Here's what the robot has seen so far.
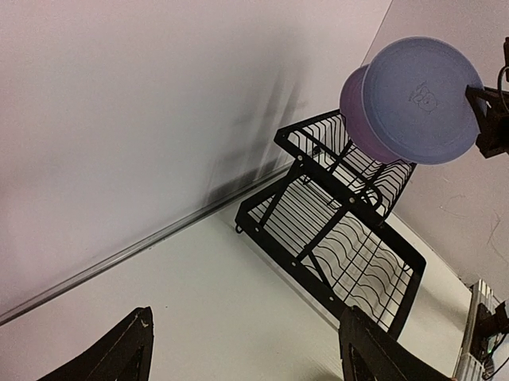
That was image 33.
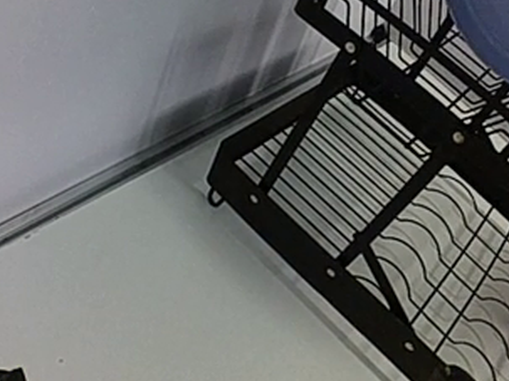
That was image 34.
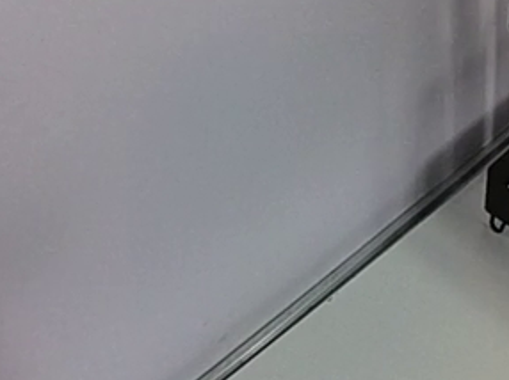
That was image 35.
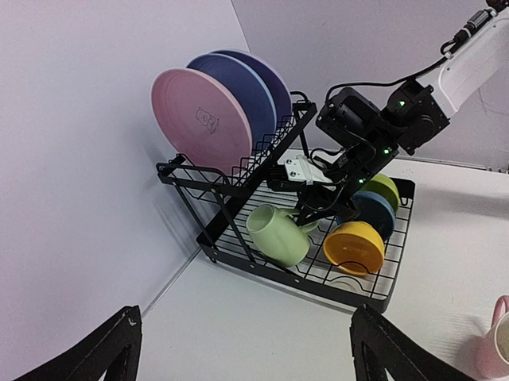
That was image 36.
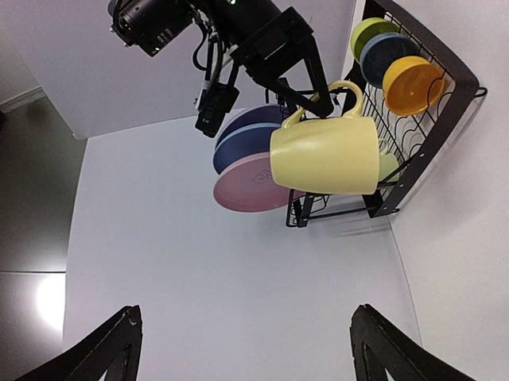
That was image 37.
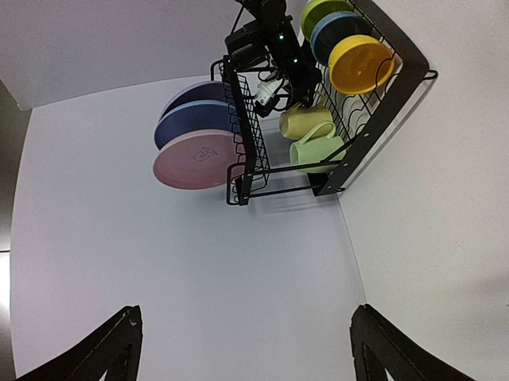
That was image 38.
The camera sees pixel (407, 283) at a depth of 16.0 inches.
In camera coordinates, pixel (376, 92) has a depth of 16.1 inches.
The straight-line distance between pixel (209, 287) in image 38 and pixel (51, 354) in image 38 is 17.7 inches.
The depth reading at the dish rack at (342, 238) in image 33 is 23.8 inches.
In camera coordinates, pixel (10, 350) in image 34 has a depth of 16.4 inches.
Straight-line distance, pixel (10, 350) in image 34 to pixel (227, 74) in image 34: 14.2 inches.
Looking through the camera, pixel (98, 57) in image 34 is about 16.9 inches away.
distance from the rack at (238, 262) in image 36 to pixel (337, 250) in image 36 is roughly 7.4 inches
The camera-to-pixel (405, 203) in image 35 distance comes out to 24.7 inches.
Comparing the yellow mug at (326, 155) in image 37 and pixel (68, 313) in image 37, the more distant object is pixel (68, 313) in image 37.
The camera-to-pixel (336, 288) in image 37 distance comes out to 23.1 inches.
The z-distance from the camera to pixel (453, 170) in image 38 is 11.6 inches.
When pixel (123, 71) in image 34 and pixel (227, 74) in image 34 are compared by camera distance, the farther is pixel (227, 74) in image 34.
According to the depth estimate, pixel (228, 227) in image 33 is 22.3 inches from the camera.
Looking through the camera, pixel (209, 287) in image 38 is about 22.7 inches away.
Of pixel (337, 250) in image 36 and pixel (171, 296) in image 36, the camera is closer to pixel (337, 250) in image 36.
